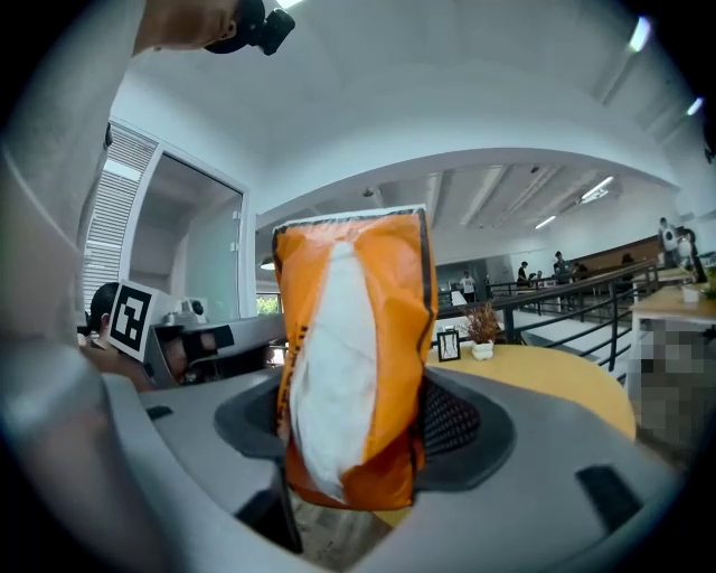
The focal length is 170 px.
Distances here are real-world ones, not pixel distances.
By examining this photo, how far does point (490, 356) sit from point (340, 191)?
139.6 cm

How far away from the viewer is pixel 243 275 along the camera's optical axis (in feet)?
3.808

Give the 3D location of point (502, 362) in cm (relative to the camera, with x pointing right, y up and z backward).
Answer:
(57.9, -31.6, -51.6)

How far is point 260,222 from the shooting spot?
56.18 inches

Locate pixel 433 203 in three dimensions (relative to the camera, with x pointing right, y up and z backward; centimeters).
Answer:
(187.5, 204.7, -380.1)

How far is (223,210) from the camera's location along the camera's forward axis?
1.090 metres

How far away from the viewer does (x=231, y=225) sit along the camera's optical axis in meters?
1.153

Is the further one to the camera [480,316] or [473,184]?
[473,184]

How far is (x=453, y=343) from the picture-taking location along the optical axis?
28.29 inches

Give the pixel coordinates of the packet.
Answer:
[352, 370]

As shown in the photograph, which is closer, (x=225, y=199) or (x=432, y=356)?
(x=432, y=356)

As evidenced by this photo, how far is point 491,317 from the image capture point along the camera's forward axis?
0.627 metres

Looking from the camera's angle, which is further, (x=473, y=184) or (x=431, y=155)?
(x=473, y=184)

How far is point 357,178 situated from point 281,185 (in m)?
0.751

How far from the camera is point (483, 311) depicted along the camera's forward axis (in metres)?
0.627

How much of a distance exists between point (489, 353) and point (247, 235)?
1.788 m

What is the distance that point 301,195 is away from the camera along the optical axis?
1187mm

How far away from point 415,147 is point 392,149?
164 millimetres
